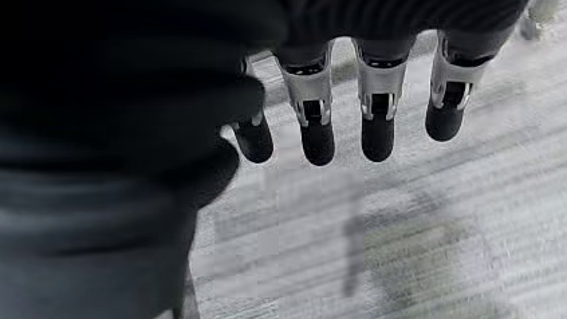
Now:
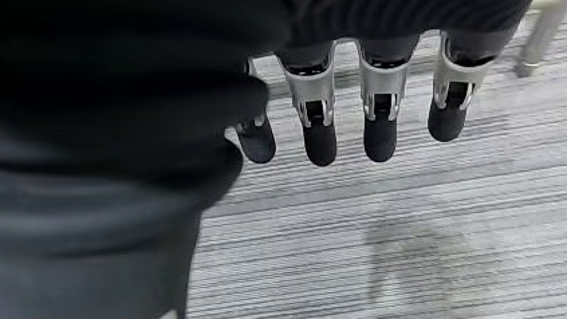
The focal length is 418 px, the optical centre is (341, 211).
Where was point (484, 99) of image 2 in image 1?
[498, 68]
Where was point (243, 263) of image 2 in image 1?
[282, 278]
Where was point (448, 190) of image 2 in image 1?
[479, 167]
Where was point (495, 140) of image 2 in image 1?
[516, 108]
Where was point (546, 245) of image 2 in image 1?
out of view
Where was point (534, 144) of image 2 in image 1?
[556, 106]
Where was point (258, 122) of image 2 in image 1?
on the gripper
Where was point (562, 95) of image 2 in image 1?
out of view
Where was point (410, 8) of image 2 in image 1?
on the gripper
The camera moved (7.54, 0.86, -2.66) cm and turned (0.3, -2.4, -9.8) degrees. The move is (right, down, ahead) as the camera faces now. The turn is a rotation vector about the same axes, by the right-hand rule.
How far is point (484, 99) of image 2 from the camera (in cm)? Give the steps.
In image 1: (498, 68)
Lens distortion: small
With the camera's turn undone = (498, 68) rotated by (-0.3, 2.4, 9.8) degrees = (540, 99)
Parallax in x = 540 - 484 = 56 px
Pixels from centre = 540 - 341 = 199 px
Depth = (focal length * move right - pixels from centre * move ahead) / parallax = (418 * 7.54 - 199 * (-2.66)) / 56 = (3151.72 - (-529.34)) / 56 = 3681.06 / 56 = 65.7 cm
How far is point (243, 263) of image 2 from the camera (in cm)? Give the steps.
In image 1: (282, 278)
Lens distortion: small
With the camera's turn undone = (282, 278) rotated by (-0.3, 2.4, 9.8) degrees = (289, 270)
Parallax in x = 289 - 243 = 46 px
Pixels from centre = 289 - 341 = -52 px
Depth = (focal length * move right - pixels from centre * move ahead) / parallax = (418 * 7.54 - (-52) * (-2.66)) / 46 = (3151.72 - 138.32) / 46 = 3013.4 / 46 = 65.5 cm
